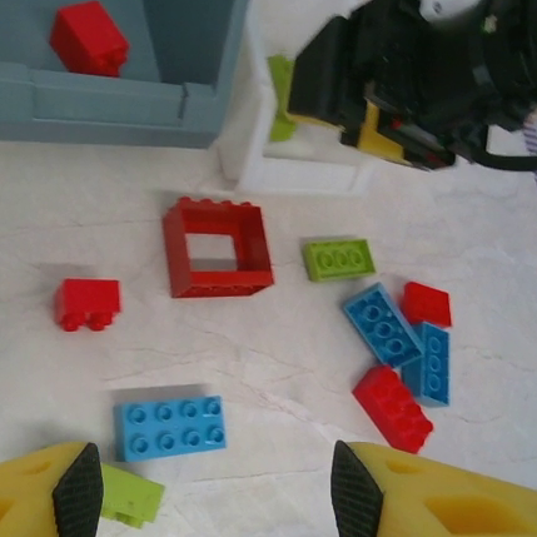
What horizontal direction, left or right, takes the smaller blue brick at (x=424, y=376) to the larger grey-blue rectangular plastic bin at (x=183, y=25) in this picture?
left

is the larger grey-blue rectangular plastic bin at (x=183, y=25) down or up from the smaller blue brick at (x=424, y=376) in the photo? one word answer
up

